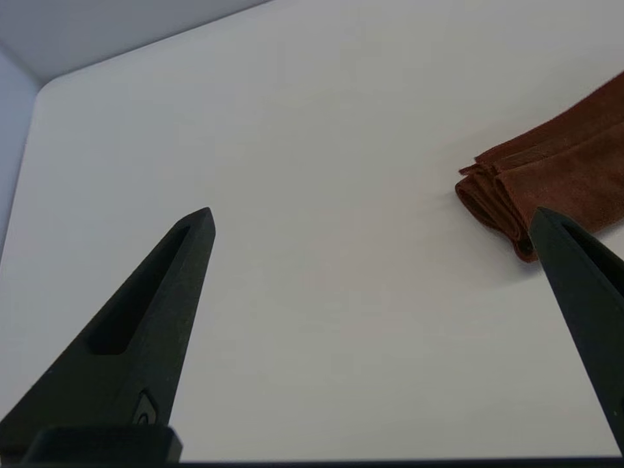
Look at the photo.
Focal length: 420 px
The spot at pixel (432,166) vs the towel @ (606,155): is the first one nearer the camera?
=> no
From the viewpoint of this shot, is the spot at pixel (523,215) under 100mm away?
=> no
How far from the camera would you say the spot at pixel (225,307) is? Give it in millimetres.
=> It's about 335mm away.
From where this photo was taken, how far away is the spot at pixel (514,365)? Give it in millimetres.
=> Depth: 253mm.
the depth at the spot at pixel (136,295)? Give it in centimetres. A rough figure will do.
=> Somewhere near 9cm.
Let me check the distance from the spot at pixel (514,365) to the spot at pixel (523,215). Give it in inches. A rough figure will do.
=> About 4in.
